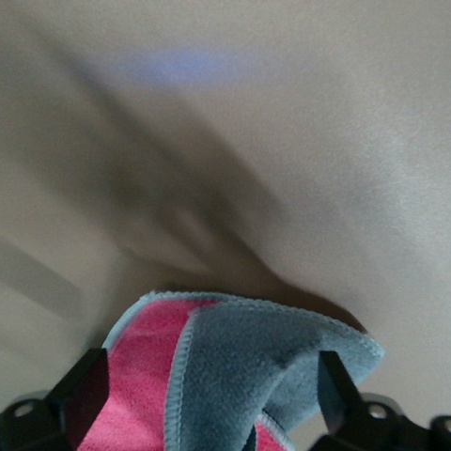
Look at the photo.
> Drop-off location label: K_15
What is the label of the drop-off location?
The drop-off location is labelled K_15.
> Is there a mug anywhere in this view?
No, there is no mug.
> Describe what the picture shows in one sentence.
A folded pink and blue-grey cloth sits between two black gripper fingers on a plain pale surface, with dark shadows stretching out beyond it.
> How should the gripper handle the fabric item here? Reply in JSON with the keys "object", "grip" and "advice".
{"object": "pink and blue-grey cloth", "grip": "pinch a fold between both jaws", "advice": "Close firmly enough that the soft fabric does not slip, then lift slowly so it does not snag."}
